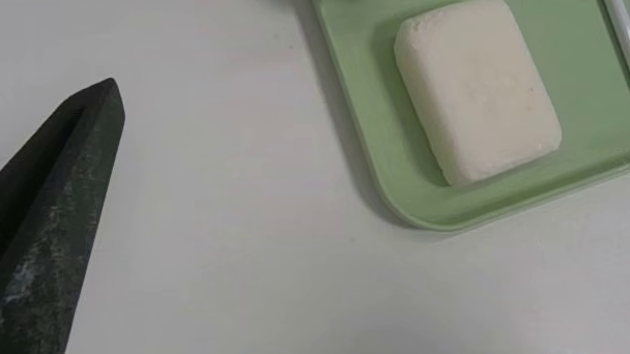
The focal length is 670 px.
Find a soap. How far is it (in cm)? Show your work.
Pixel: (477, 90)
Opposite edges: (443, 7), (508, 168)
Apparent size = √((508 − 443)² + (168 − 7)²) = 174 px
Real size ≈ 8.3 cm
Depth = focal length × real size / apparent size = 670 × 8.3 / 174 = 32.0 cm
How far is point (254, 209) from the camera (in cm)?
31.2
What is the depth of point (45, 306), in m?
0.086
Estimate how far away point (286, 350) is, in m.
0.300
